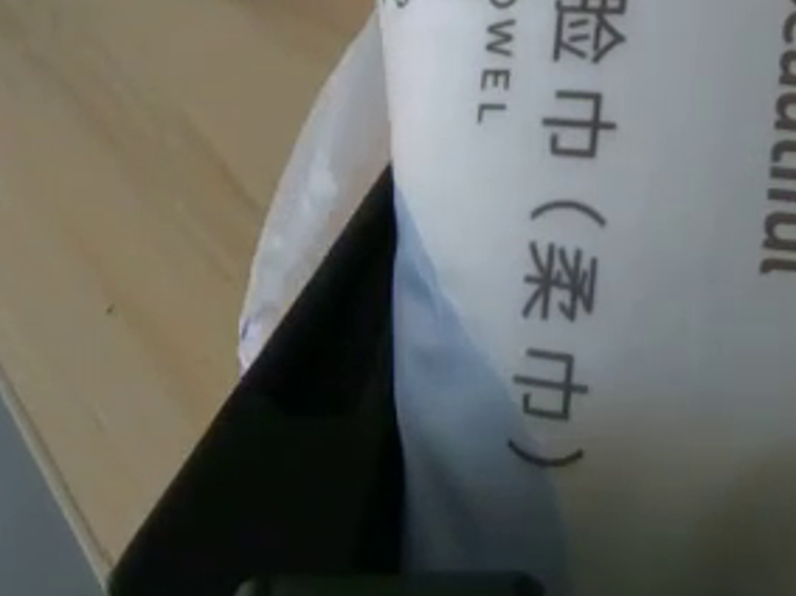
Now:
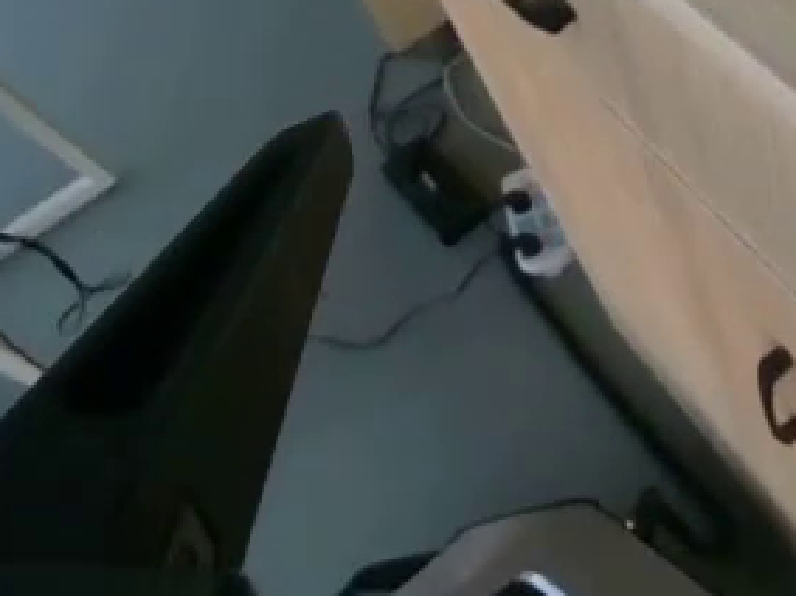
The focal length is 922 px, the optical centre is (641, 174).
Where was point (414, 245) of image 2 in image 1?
out of view
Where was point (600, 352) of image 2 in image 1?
out of view
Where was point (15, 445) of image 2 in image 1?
on the gripper
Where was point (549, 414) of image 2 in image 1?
out of view
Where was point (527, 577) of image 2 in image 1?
out of view
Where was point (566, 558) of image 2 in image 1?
out of view
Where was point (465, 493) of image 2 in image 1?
out of view
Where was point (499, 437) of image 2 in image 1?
out of view
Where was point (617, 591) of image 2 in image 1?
out of view
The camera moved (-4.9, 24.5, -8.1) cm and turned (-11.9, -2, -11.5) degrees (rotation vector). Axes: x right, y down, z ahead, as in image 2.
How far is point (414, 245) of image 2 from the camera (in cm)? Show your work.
In image 1: out of view, so can't triangulate
Depth ≈ 131.5 cm
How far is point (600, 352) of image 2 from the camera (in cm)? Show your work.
In image 1: out of view, so can't triangulate
Depth ≈ 119.2 cm
